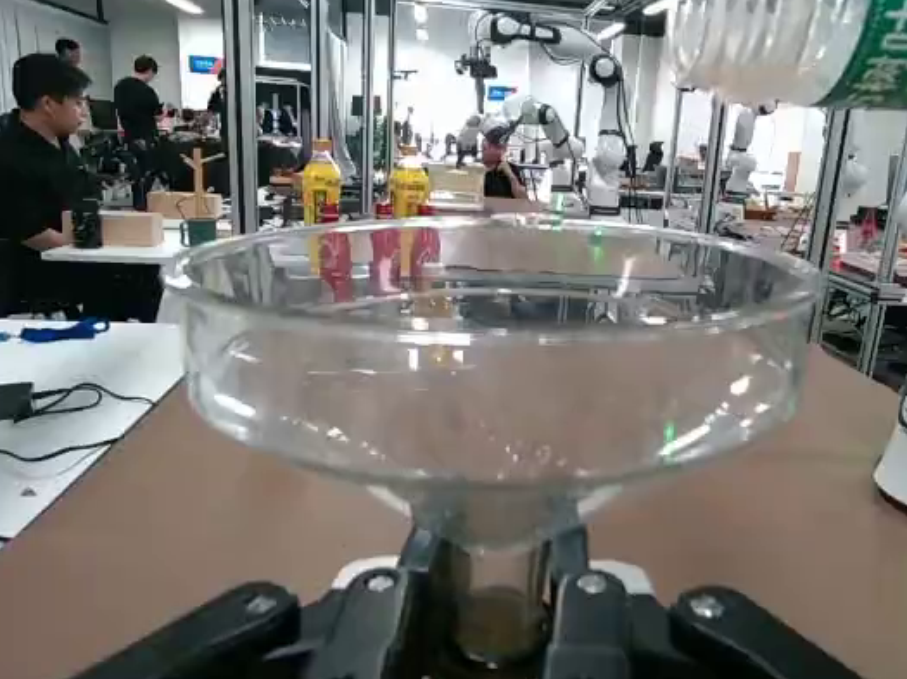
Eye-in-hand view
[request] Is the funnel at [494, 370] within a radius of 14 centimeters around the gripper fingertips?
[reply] Yes.
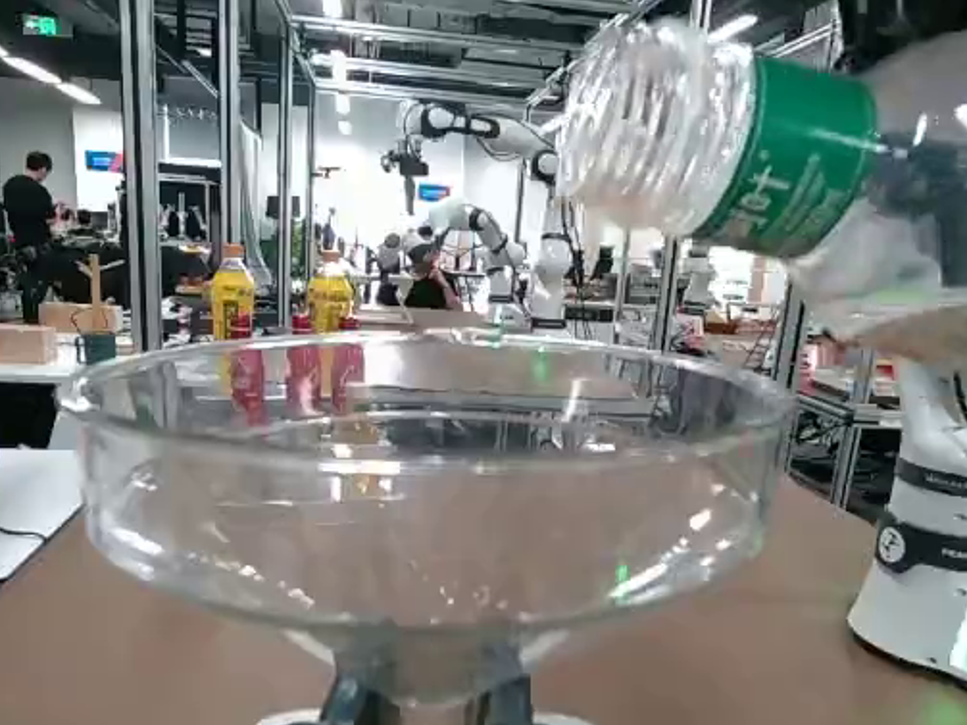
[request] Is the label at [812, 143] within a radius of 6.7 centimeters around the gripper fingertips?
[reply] No.
